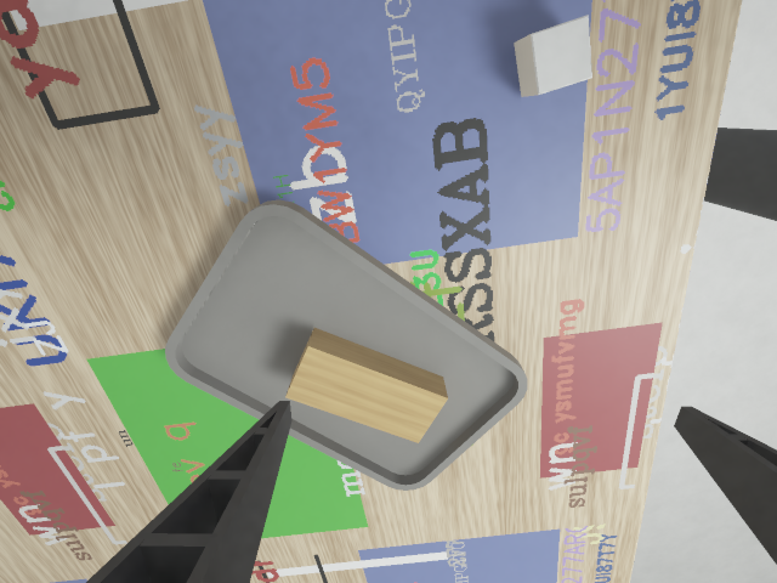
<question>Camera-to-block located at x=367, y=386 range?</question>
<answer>0.212 m</answer>
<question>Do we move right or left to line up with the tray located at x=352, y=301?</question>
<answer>left</answer>
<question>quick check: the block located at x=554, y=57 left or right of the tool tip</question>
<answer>right</answer>
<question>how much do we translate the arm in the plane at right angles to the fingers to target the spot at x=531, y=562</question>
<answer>0.089 m to the right / 0.252 m down</answer>
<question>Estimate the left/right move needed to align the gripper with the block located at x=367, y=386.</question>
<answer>0.039 m to the left</answer>
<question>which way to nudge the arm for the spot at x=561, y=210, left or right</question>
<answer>right</answer>
